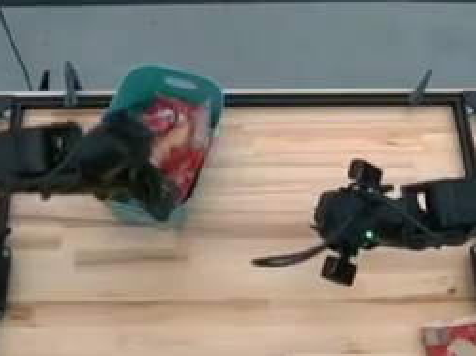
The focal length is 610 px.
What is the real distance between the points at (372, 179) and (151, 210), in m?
0.326
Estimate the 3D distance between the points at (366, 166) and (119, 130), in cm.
37.0
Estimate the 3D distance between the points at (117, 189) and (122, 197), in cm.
3.1
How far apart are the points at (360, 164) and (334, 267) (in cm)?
15.5
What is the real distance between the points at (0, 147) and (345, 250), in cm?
48.8
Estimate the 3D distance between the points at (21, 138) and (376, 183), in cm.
49.8
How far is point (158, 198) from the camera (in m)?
0.815
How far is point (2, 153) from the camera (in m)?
0.697
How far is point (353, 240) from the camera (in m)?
0.883
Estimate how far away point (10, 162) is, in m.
0.693
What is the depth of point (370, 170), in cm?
89.0
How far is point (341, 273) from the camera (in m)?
0.867
